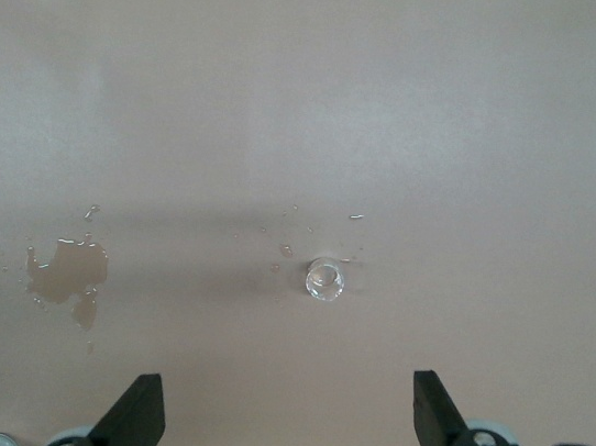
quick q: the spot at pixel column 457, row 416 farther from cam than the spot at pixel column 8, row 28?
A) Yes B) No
B) No
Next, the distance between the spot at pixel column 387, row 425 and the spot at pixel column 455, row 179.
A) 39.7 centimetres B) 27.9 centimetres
A) 39.7 centimetres
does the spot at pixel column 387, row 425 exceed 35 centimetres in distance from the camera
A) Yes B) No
A) Yes
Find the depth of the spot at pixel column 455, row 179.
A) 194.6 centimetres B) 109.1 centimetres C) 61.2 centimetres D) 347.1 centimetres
C) 61.2 centimetres
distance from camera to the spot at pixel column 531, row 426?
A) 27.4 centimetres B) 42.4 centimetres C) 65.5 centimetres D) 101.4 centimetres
C) 65.5 centimetres
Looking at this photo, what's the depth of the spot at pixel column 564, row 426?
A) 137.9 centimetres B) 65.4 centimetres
B) 65.4 centimetres
